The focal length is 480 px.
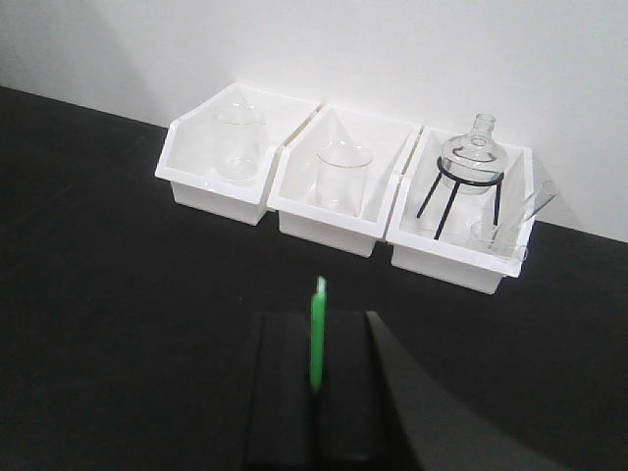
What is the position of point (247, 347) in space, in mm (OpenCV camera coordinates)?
(-13, 27, 102)

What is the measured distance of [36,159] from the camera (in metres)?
0.756

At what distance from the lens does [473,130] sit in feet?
1.896

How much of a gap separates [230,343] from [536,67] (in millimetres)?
525

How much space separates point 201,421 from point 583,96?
60.8cm

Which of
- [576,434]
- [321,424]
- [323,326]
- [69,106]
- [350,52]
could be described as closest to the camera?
[321,424]

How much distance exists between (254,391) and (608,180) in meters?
0.744

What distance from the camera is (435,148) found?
2.347ft

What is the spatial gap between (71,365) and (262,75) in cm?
51.0

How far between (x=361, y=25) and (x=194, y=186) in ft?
1.073

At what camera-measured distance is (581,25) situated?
60.5 cm

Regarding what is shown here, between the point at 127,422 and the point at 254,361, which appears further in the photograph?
the point at 127,422

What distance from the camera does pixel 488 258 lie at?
1.814 feet

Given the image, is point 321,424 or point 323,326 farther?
point 323,326

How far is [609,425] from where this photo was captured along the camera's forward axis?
1.515 ft

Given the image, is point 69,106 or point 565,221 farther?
point 69,106

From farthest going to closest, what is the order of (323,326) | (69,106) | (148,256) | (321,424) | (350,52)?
(69,106)
(350,52)
(148,256)
(323,326)
(321,424)

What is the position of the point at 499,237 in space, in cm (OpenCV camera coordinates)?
(23.7, 2.4, 61.3)

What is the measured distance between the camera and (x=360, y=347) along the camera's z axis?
4.06 inches

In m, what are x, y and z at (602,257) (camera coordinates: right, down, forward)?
(0.410, 0.055, 0.689)

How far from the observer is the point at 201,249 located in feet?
2.019

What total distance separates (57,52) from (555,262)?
897mm

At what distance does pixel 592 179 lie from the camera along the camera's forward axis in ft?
2.286
